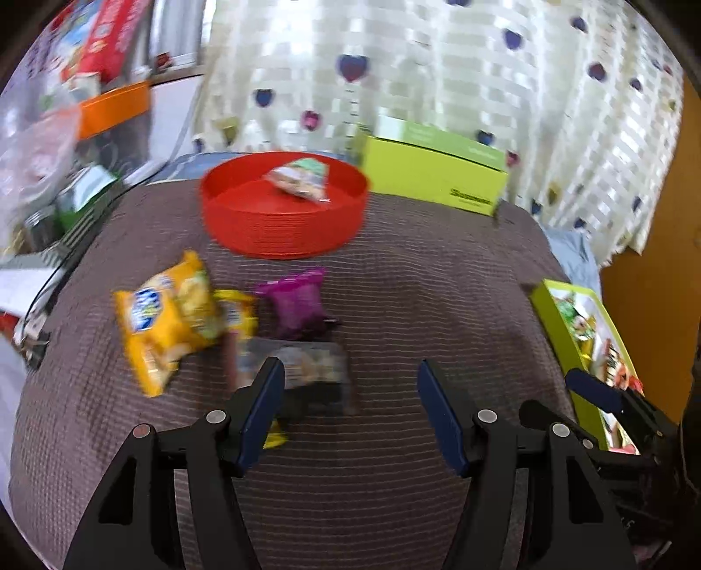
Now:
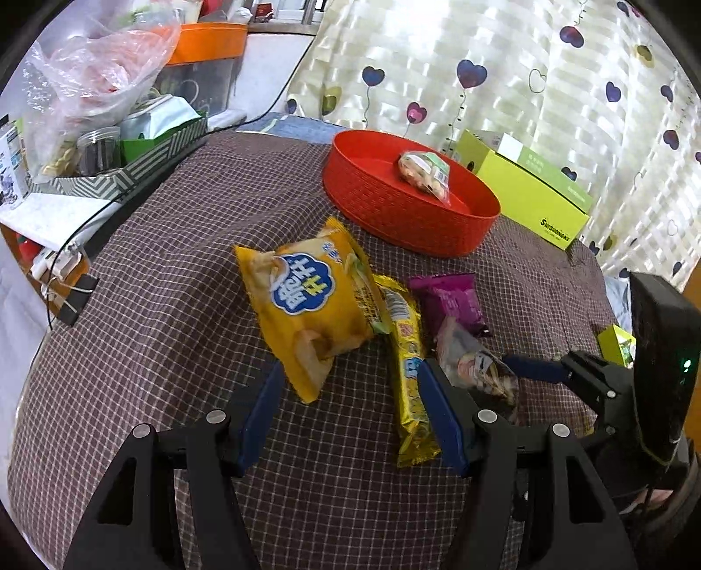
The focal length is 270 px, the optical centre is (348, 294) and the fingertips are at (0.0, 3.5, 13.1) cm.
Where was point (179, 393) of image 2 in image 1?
[96, 404]
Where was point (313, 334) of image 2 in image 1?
[149, 346]
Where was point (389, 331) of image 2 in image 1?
[218, 336]
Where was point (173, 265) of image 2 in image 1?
[90, 313]
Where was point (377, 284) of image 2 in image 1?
[216, 299]
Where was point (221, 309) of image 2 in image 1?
[116, 339]
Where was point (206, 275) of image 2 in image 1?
[106, 316]
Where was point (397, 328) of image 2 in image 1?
[229, 332]
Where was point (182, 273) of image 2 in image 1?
[94, 318]
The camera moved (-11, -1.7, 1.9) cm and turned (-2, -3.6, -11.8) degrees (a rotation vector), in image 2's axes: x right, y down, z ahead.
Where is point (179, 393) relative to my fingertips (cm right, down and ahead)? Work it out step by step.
Match in image 1: (96, 404)
Lens distortion: too large to triangulate
Estimated depth ≈ 12.1 cm
Right of the camera ≈ -9.4 cm
Down from the camera ≈ 5.6 cm
Offset = (right, down, depth) - fingertips = (-9.4, 5.6, 12.1) - (0.0, 3.5, 13.1) = (-9.4, 2.1, -1.0) cm
Would closing now pinch that exact spot? no
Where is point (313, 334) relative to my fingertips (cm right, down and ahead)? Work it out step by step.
Match in image 1: (149, 346)
Lens distortion: too large to triangulate
Estimated depth ≈ 12.9 cm
Right of the camera = (x - centre x) * depth / focal length = (313 - 348) * 12.9 / 270 = -1.7 cm
Down from the camera = (y - centre y) * depth / focal length = (334 - 294) * 12.9 / 270 = 1.9 cm
Offset = (right, down, depth) - fingertips = (-1.7, 1.9, 12.9) - (0.0, 3.5, 13.1) = (-1.7, -1.6, -0.2) cm
Would closing now pinch that exact spot? maybe
